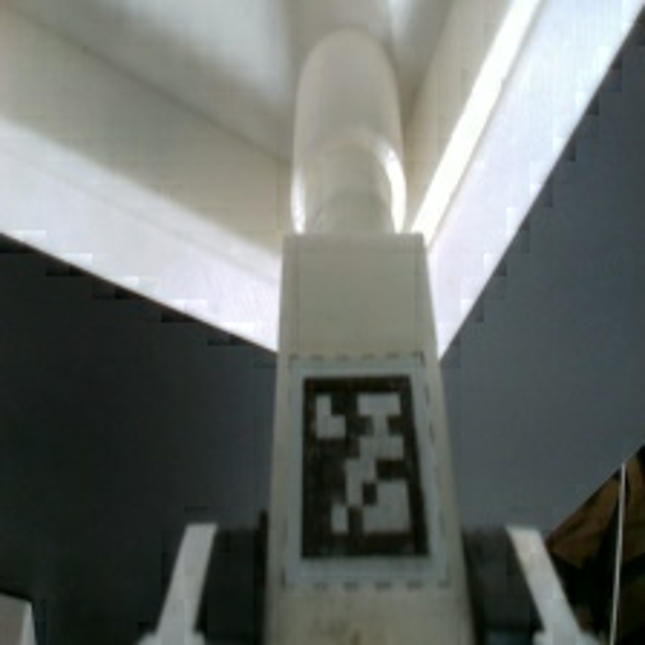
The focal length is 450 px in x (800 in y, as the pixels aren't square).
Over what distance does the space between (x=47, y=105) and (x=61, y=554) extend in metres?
0.216

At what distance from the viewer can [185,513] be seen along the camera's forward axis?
0.254 m

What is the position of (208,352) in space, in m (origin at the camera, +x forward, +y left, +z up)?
(0.195, 0.051, -0.008)

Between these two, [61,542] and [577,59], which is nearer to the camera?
[577,59]

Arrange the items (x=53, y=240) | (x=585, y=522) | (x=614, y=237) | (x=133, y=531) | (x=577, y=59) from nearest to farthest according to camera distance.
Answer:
(x=577, y=59), (x=53, y=240), (x=614, y=237), (x=133, y=531), (x=585, y=522)

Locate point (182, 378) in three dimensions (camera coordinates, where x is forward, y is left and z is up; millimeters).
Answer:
(202, 64, -15)

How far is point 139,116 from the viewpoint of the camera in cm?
12.8

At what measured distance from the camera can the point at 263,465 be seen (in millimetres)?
232

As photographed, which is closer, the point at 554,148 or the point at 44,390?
the point at 554,148

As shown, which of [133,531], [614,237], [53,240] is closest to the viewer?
[53,240]

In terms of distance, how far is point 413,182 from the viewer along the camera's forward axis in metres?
0.131

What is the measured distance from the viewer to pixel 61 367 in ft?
0.652

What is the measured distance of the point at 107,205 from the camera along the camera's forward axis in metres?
0.123

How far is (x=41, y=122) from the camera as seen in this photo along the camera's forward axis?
115 mm

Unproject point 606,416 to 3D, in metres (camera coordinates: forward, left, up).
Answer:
(0.214, -0.131, -0.026)

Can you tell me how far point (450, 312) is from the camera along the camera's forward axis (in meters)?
0.143

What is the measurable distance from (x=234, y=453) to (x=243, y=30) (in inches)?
5.23

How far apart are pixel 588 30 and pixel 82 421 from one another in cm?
21.9

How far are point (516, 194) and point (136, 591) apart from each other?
0.279m

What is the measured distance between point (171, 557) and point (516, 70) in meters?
0.249

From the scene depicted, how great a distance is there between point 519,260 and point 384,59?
7.9 cm

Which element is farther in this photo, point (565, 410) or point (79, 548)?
point (79, 548)

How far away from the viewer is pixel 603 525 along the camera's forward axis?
1322 mm
